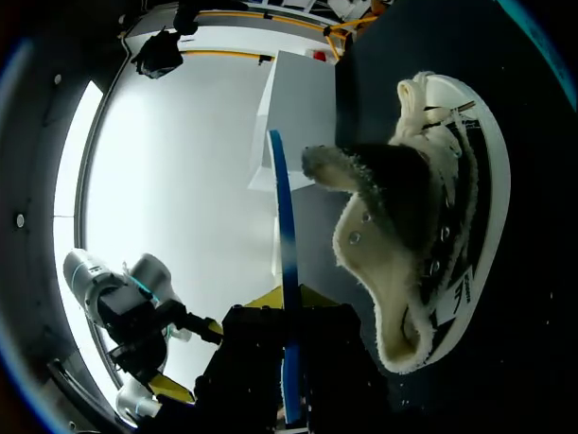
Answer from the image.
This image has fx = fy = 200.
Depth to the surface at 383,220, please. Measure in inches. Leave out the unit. 2.8
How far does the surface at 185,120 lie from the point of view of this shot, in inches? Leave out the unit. 53.7
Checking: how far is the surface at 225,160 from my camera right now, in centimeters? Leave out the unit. 147.4
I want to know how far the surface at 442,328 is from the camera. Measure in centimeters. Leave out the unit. 8.9
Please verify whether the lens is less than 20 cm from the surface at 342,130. Nope.
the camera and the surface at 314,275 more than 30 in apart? Nope.
